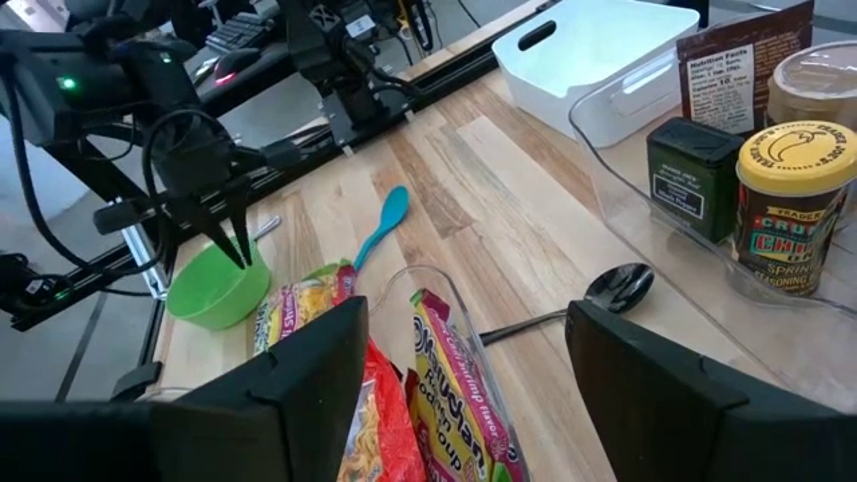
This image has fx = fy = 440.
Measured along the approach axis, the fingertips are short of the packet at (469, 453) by 6.5 centimeters.
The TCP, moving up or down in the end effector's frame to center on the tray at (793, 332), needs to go 9.2 centimeters down.
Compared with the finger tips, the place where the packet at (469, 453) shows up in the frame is lower.
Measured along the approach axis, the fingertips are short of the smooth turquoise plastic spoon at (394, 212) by 39.7 centimeters.
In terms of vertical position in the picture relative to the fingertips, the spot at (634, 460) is further down.
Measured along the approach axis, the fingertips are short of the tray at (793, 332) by 13.8 centimeters.
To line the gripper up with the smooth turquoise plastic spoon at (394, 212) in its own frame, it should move 5.1 centimeters to the left and 9.2 centimeters down.
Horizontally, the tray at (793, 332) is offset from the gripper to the right.
